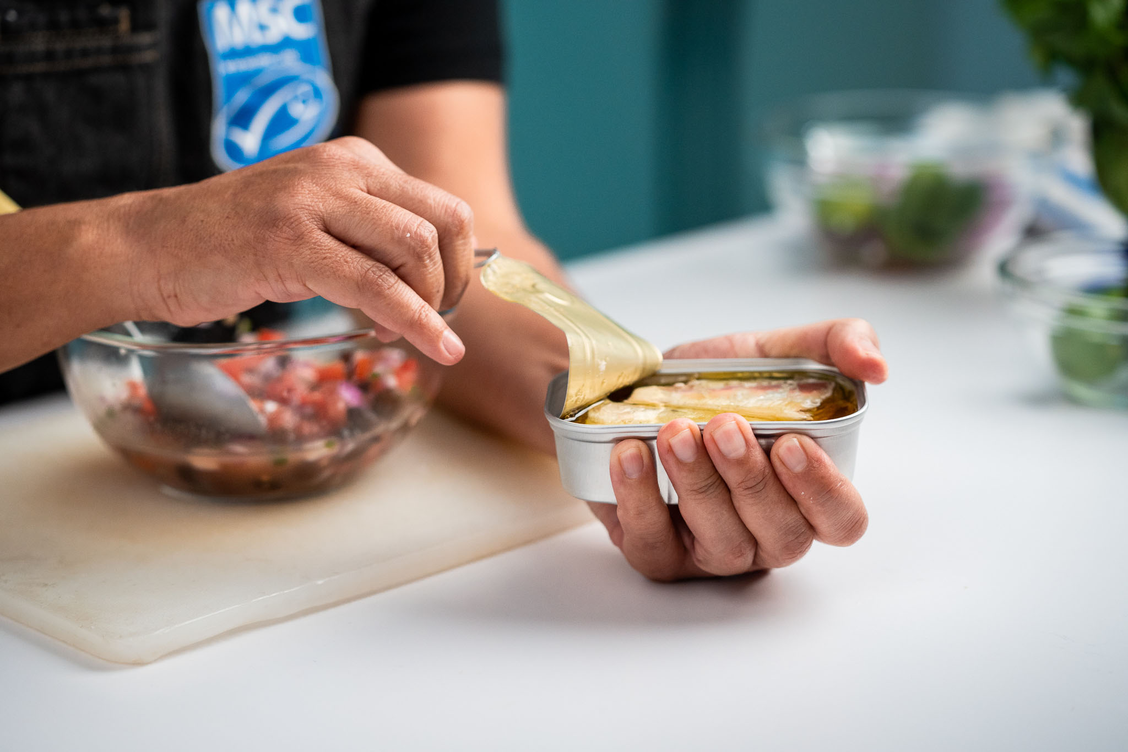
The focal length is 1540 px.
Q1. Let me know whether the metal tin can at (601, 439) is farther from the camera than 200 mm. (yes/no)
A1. yes

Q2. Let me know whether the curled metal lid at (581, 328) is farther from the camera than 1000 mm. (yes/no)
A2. no

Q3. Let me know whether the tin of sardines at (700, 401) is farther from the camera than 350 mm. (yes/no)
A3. yes

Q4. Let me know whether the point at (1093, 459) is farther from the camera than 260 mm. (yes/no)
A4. yes

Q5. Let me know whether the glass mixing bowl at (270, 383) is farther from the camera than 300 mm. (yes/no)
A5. yes

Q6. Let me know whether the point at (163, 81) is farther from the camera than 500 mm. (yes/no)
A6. yes

